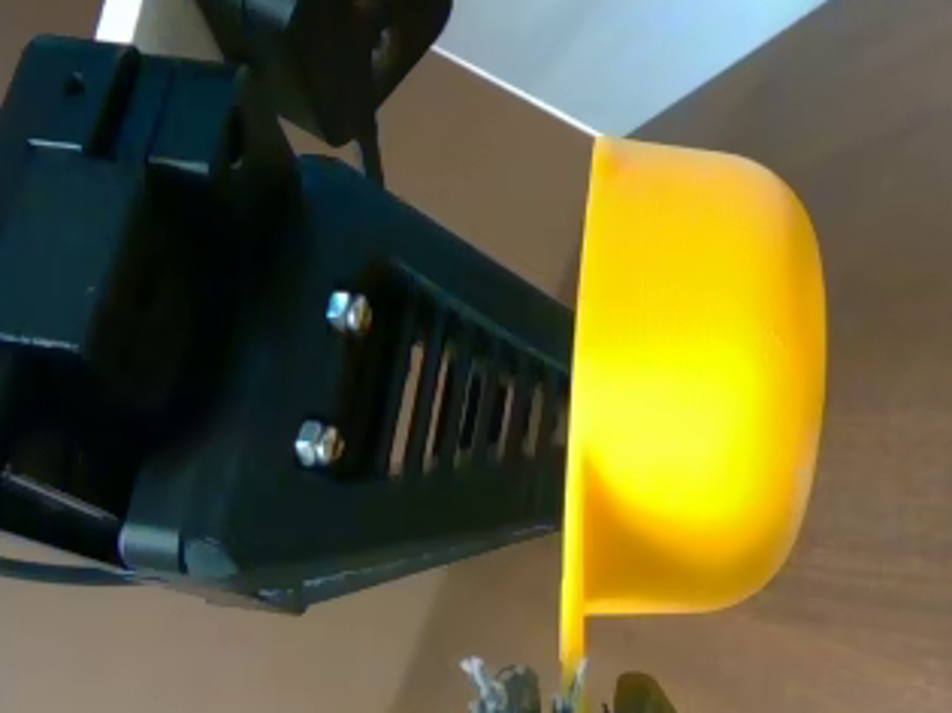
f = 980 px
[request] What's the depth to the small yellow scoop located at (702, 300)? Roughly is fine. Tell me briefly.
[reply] That's 0.11 metres.
